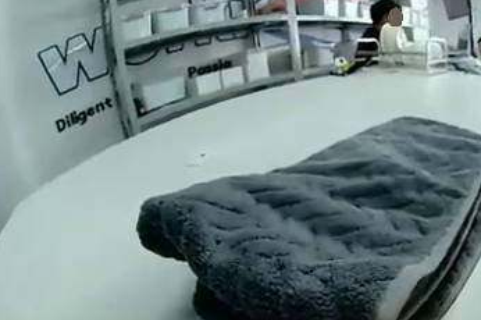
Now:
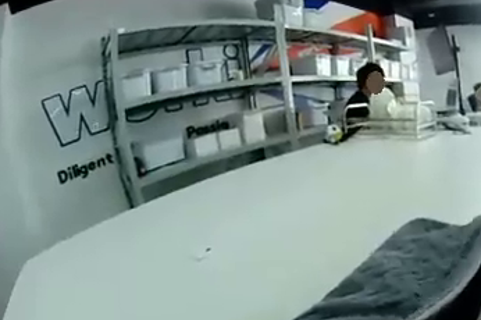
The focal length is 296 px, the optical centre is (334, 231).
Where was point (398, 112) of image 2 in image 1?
[408, 46]
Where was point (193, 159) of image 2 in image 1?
[195, 97]
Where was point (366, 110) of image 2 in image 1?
[375, 45]
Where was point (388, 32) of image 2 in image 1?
out of view
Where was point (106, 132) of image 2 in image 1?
[105, 77]
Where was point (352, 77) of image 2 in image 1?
[361, 18]
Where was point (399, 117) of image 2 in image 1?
[410, 51]
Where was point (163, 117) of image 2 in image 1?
[164, 58]
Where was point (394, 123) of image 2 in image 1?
[404, 56]
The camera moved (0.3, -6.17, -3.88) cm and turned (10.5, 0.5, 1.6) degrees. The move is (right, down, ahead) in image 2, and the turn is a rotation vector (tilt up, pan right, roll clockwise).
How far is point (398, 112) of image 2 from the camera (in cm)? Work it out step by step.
Same point in image 1: (408, 46)
Lens distortion: too large to triangulate
Depth by eye ≈ 132.5 cm
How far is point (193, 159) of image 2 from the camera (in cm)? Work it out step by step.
Same point in image 1: (195, 97)
Lens distortion: too large to triangulate
Depth by eye ≈ 216.5 cm
